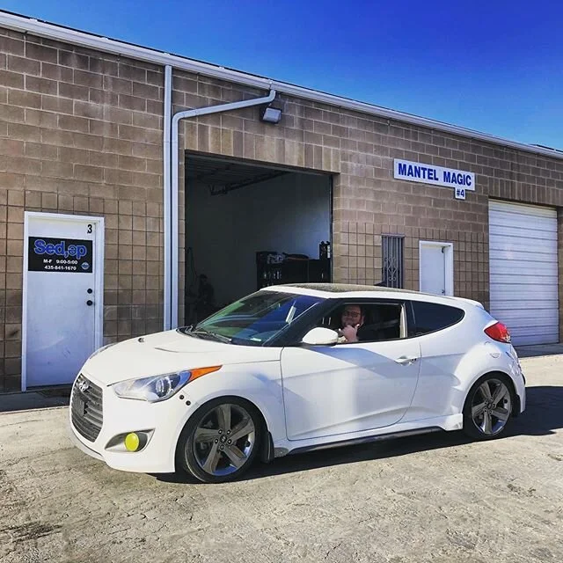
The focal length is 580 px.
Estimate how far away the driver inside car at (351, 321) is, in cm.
526.6
